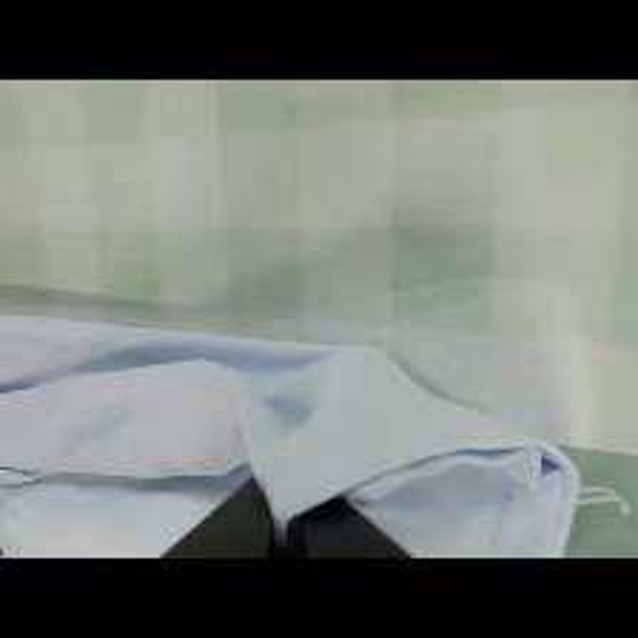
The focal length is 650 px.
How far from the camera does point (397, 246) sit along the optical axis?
26.6cm

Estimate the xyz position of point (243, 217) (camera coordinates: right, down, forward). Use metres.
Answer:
(-0.015, -0.063, 0.298)

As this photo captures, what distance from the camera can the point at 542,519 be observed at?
0.833 feet

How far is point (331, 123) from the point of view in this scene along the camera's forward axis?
266mm

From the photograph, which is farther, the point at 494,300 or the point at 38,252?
the point at 38,252

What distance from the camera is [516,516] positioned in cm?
25.4

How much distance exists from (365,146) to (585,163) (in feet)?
0.27

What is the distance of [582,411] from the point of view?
0.807 feet

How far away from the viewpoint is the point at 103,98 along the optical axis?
1.041 ft

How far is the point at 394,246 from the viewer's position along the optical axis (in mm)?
267

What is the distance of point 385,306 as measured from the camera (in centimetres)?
27.4

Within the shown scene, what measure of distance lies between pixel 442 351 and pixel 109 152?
19.0cm

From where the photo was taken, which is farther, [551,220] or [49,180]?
[49,180]

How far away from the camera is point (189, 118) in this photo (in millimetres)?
297

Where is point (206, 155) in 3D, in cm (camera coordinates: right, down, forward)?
(-3.2, -9.1, 29.8)

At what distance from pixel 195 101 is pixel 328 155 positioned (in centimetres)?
7.0

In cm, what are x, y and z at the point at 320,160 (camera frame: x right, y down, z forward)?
(1.8, -8.1, 27.3)

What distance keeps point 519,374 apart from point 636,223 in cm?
6.7

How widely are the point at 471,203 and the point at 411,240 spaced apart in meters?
0.03

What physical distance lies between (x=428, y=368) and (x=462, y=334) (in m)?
0.02
